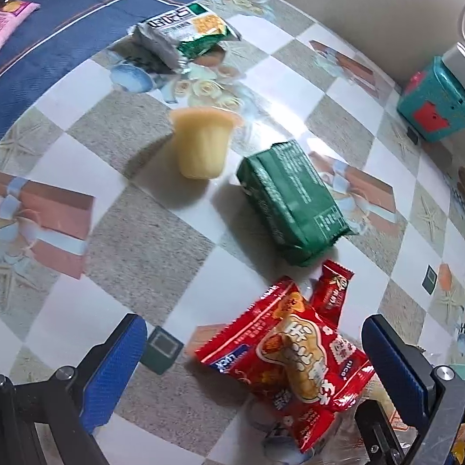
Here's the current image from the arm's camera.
State whether the green packet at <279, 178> lies to the right or left of the yellow cup as seen in the image.
Answer:
Right
The yellow cup stays put; if you carried the red snack bag at <327, 299> there, would you move it right or left across the image?
Answer:
Left
To reach the red snack bag at <327, 299>, which vertical direction in the picture must the green packet travel?
Answer:
Down
Compared to the yellow cup, which way vertically is the red snack bag at <327, 299> in the image, down or up?
Answer:
Down
